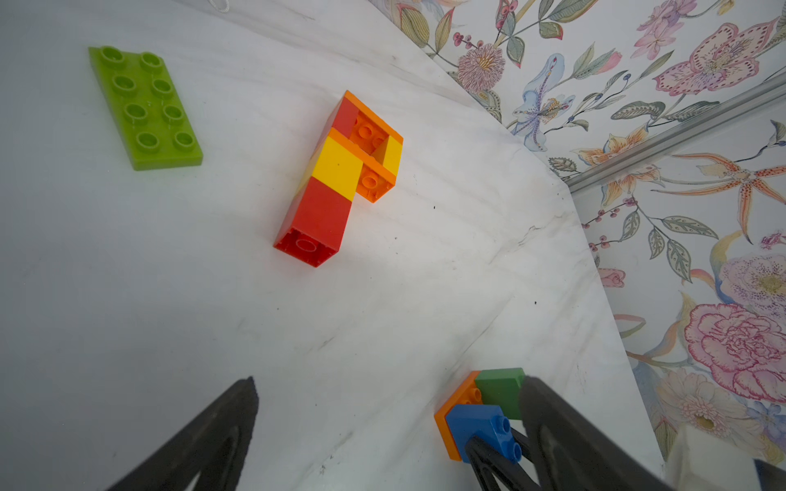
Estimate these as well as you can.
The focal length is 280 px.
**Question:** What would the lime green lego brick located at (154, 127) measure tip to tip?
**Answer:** 2.5 inches

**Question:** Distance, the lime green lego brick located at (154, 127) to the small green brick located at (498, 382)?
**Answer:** 10.7 inches

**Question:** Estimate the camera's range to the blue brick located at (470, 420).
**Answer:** 7.1 inches

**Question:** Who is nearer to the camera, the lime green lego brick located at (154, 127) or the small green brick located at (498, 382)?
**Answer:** the lime green lego brick

